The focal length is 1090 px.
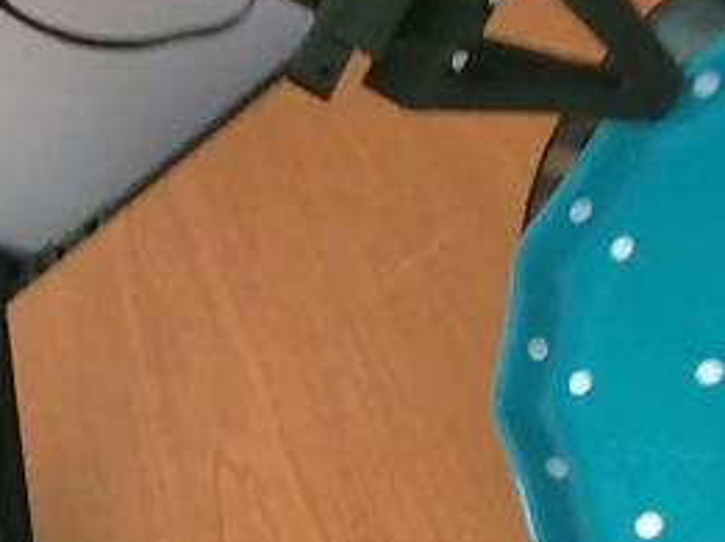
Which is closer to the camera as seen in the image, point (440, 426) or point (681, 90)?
point (681, 90)

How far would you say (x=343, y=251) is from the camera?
50.8 cm

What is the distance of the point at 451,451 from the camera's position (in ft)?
1.379

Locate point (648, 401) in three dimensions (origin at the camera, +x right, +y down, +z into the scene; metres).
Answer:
(0.083, 0.039, 0.323)

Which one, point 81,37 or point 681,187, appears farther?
point 81,37

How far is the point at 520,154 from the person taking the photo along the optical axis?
475 mm

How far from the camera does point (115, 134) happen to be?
681 millimetres

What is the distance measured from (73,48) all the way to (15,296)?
0.160m

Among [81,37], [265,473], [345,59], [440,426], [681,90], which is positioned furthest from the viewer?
[81,37]

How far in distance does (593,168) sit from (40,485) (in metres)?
0.345

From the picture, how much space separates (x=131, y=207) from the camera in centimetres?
62.1

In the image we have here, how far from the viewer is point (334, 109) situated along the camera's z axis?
0.561 meters

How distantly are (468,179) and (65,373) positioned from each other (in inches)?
9.76

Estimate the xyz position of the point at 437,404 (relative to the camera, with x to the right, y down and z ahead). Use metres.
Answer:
(0.029, 0.054, 0.435)

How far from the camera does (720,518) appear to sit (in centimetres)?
30.1

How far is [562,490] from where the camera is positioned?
0.329 m

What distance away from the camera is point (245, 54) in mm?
669

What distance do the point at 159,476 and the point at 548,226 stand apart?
0.804ft

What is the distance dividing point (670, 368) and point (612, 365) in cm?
1.8

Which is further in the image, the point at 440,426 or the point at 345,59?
the point at 440,426

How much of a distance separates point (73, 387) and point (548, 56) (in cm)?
33.8

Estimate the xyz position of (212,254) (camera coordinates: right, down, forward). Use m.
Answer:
(-0.078, -0.008, 0.560)

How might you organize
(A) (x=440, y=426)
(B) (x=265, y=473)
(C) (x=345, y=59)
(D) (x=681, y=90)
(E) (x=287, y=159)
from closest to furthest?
(C) (x=345, y=59)
(D) (x=681, y=90)
(A) (x=440, y=426)
(B) (x=265, y=473)
(E) (x=287, y=159)
